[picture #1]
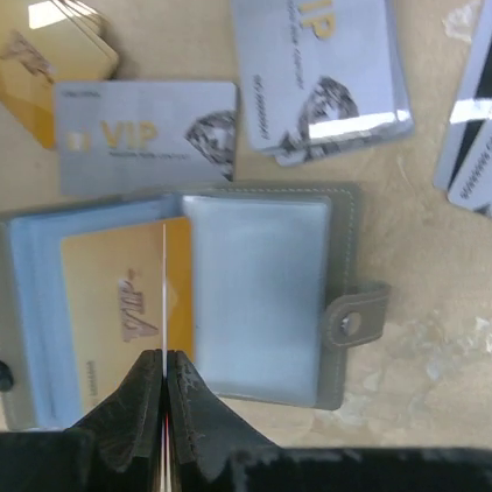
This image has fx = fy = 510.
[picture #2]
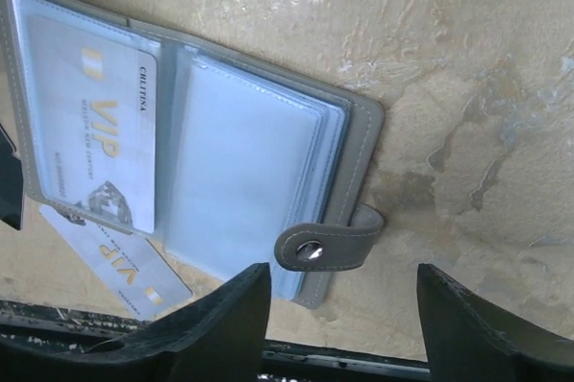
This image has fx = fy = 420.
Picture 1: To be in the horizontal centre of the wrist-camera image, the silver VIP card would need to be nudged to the right.
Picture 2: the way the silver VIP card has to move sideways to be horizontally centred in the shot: right.
